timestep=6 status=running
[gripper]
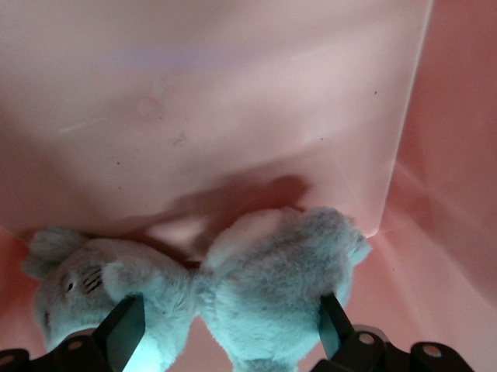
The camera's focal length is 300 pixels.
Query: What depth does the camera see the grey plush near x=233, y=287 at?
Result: The grey plush near x=233, y=287 sits about 0.134 metres away.
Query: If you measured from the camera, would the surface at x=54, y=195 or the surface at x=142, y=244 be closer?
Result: The surface at x=54, y=195 is closer.
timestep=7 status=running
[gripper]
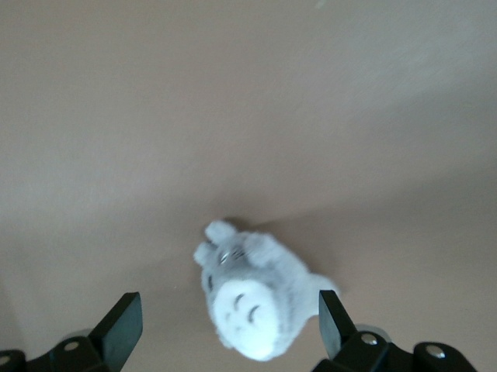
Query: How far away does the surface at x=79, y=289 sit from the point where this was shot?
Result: 0.283 metres.
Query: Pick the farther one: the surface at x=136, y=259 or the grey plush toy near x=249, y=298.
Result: My answer is the surface at x=136, y=259.
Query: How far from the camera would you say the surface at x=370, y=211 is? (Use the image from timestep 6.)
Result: I'd say 0.200 metres.
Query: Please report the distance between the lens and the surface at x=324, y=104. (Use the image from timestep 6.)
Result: Estimated at 0.131 metres.
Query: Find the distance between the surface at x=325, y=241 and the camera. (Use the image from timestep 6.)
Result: Approximately 0.140 metres.
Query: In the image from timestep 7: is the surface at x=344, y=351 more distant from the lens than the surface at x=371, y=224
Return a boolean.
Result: False
